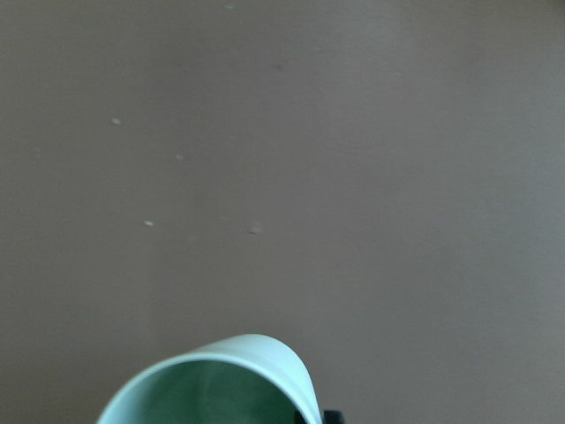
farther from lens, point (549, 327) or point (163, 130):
point (163, 130)
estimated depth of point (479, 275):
0.224 metres
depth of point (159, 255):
0.245 metres
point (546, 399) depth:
0.213 metres
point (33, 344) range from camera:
0.248 metres
